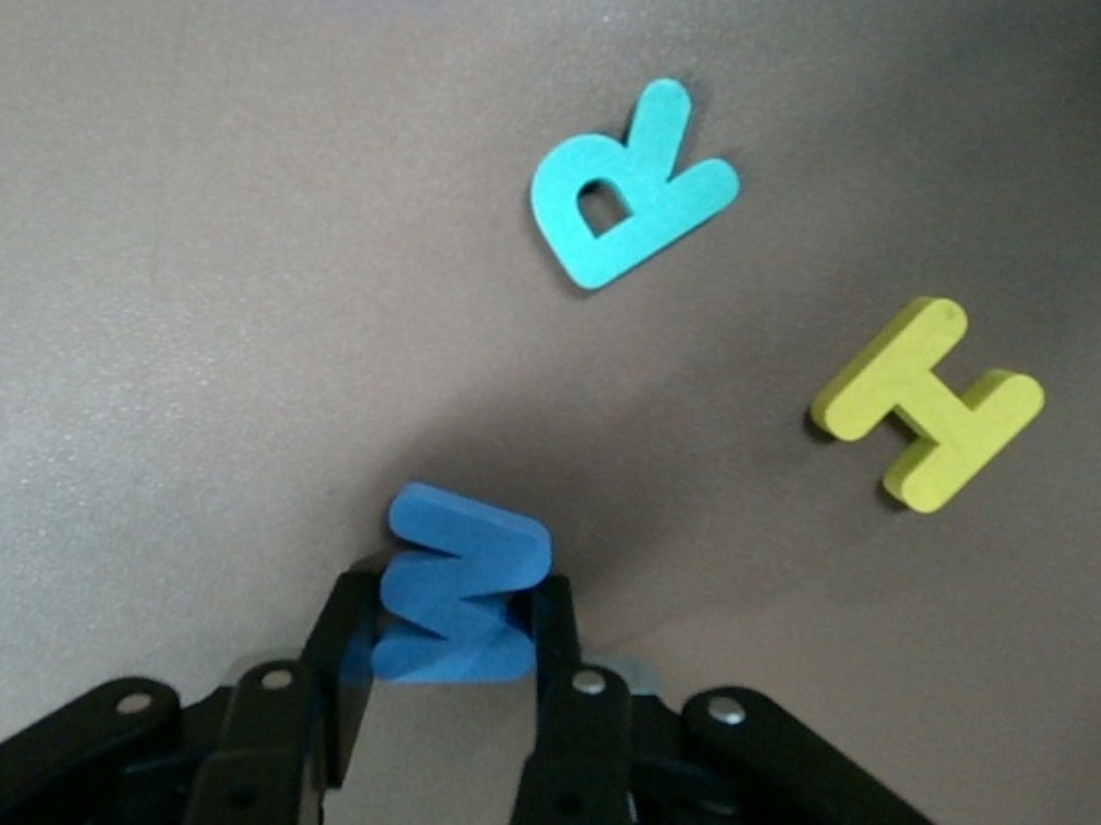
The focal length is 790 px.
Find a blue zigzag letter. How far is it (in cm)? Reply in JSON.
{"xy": [461, 588], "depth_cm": 14.8}
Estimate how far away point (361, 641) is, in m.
0.14
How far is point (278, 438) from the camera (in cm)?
15.2
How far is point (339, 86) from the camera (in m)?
0.14
